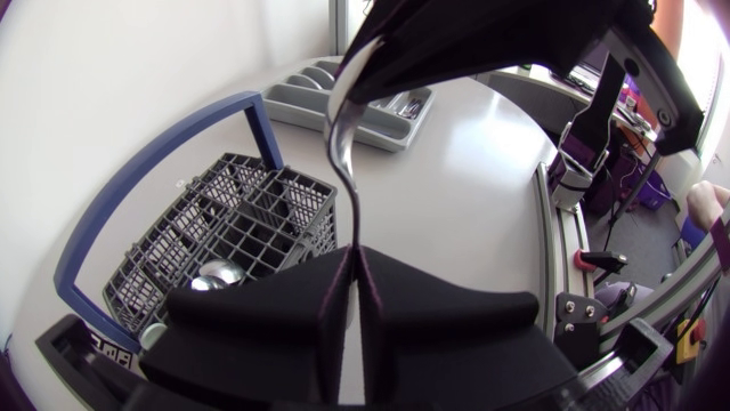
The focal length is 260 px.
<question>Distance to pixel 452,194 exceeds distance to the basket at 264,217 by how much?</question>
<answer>0.179 m</answer>
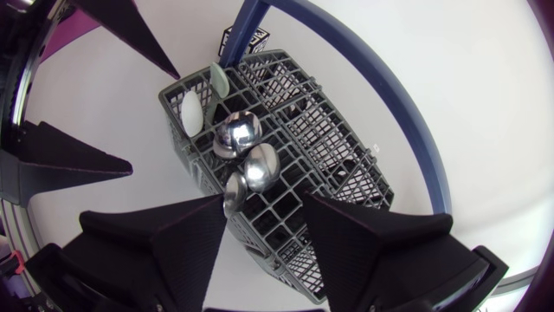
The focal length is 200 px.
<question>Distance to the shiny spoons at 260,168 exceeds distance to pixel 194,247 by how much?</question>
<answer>0.049 m</answer>
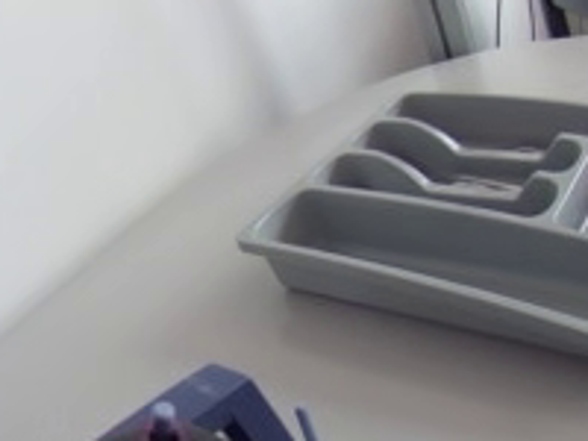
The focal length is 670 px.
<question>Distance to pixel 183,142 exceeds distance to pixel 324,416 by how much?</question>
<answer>0.445 m</answer>
